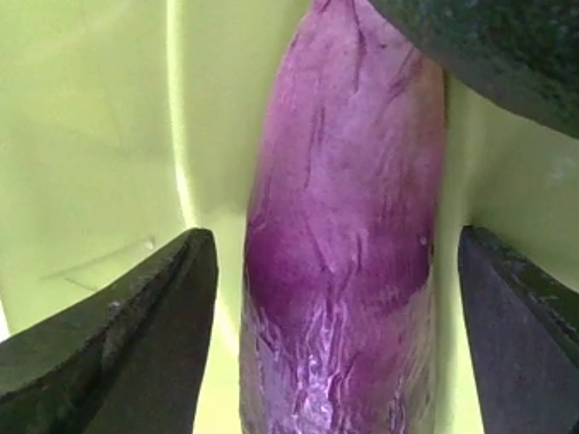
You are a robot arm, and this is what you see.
Comparing the spot at x=106, y=91 and the spot at x=380, y=9, the smaller distance from the camera belongs to the spot at x=380, y=9.
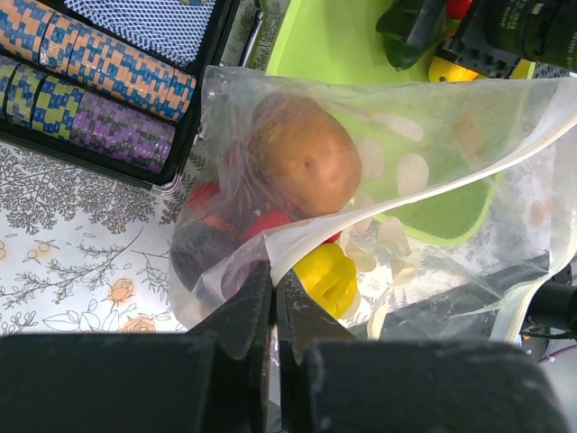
Comparing the spot at x=6, y=304 and the spot at x=248, y=338, the smaller distance from the camera belongs to the spot at x=248, y=338.
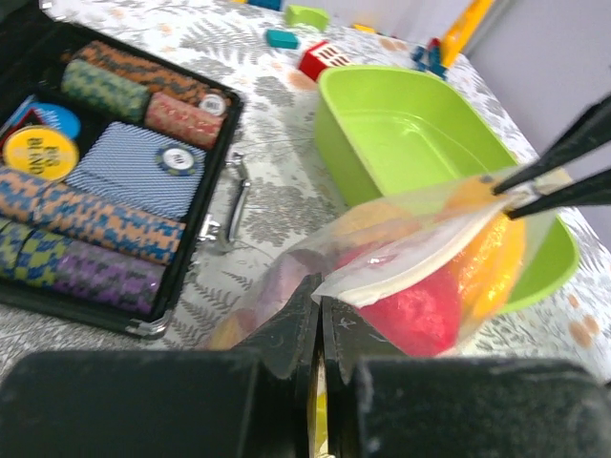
Comparing the spot at x=372, y=194 and the spot at x=485, y=135, the smaller distance from the camera belongs to the spot at x=372, y=194.
